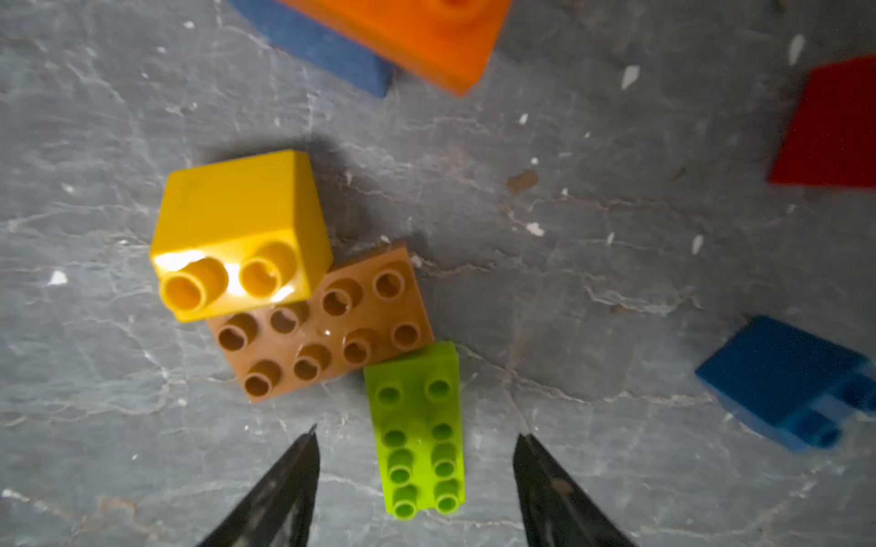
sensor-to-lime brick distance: 0.11 m
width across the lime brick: 0.03 m
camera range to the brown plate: 0.09 m
